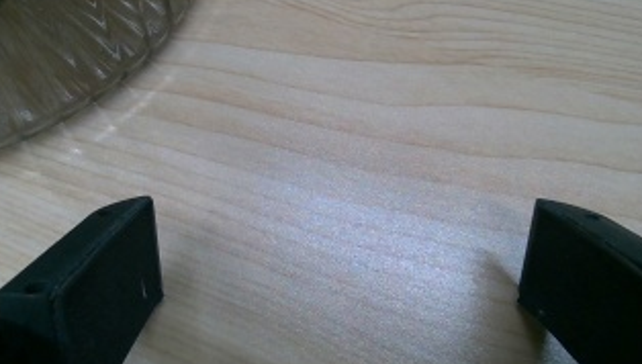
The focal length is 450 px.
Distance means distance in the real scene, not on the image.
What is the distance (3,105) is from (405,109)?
103 mm

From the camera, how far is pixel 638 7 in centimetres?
15.1

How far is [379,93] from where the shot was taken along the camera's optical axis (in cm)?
13.0

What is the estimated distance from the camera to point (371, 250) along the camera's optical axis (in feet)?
0.348

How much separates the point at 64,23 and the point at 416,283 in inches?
3.95

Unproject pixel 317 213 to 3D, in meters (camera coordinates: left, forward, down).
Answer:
(0.001, 0.110, 0.008)

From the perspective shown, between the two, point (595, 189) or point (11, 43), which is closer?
point (11, 43)

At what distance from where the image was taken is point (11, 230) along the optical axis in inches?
4.11

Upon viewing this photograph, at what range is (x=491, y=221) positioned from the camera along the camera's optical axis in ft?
0.364

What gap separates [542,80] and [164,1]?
11.1cm

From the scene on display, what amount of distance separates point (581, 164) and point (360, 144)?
0.059 metres

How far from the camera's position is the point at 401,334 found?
0.097m

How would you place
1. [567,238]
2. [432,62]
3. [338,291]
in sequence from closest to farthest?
[567,238] → [338,291] → [432,62]

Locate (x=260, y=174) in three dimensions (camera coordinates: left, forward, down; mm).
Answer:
(16, 115, -2)

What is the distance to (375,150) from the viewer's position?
4.72 inches

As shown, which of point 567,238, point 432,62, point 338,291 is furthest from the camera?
point 432,62

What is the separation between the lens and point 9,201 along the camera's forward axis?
10.8 cm

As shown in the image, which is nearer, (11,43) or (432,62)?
(11,43)

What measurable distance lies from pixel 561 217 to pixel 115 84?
11.4 centimetres

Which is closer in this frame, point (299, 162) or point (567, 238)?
point (567, 238)

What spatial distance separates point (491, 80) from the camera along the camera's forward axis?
0.134 m

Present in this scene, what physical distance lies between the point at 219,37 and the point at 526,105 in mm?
94

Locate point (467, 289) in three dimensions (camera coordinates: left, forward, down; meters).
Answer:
(-0.033, 0.102, 0.025)
